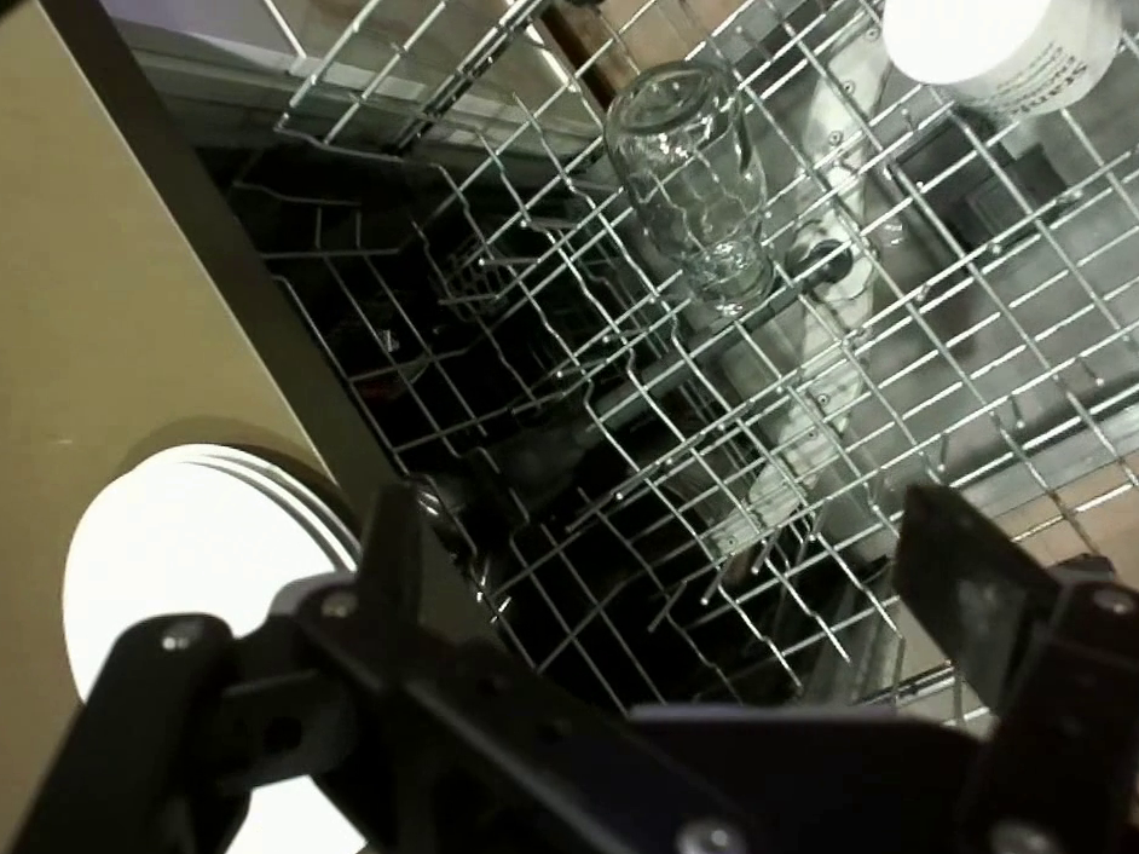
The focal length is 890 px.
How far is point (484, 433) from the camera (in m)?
0.68
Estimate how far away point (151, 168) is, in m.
0.41
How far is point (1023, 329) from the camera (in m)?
0.54
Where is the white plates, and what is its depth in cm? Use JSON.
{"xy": [192, 558], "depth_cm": 40.7}
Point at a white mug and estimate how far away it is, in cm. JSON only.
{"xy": [1002, 50], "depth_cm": 42.2}
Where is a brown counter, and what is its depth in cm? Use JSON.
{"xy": [0, 290], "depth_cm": 48.3}
